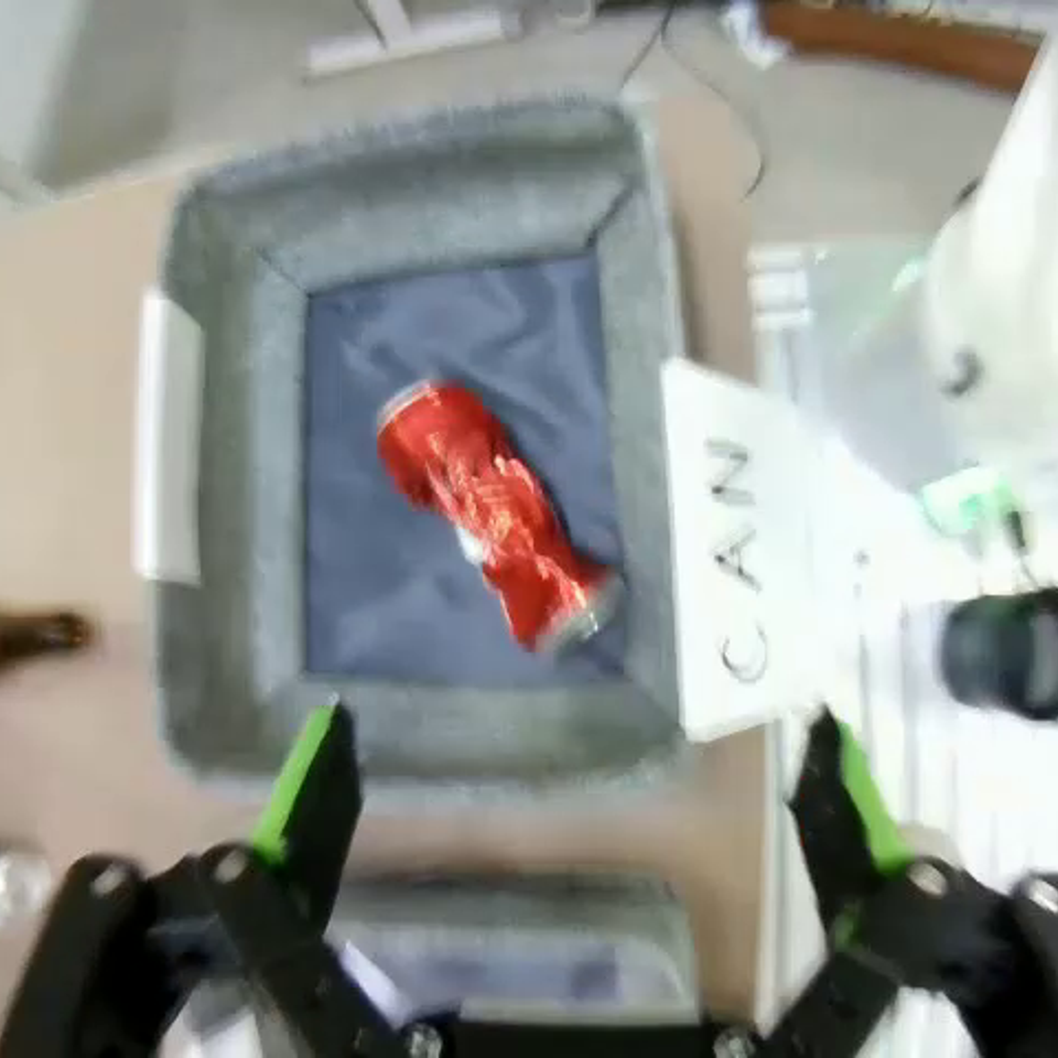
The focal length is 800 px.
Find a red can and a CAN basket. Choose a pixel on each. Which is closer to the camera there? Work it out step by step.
Red can: pixel (494, 512), depth ≈ 33.8 cm
CAN basket: pixel (232, 441), depth ≈ 37.9 cm
Depths: 33.8 < 37.9
Answer: red can
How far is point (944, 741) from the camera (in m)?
0.469
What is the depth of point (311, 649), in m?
0.391
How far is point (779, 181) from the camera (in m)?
1.246
